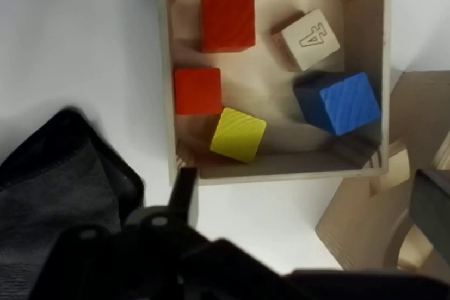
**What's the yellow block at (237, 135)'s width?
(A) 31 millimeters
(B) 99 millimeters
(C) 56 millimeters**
(A) 31 millimeters

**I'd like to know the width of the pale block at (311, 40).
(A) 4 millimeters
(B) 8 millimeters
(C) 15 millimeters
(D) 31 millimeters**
(D) 31 millimeters

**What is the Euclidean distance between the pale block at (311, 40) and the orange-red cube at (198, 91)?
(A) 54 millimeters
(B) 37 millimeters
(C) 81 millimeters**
(C) 81 millimeters

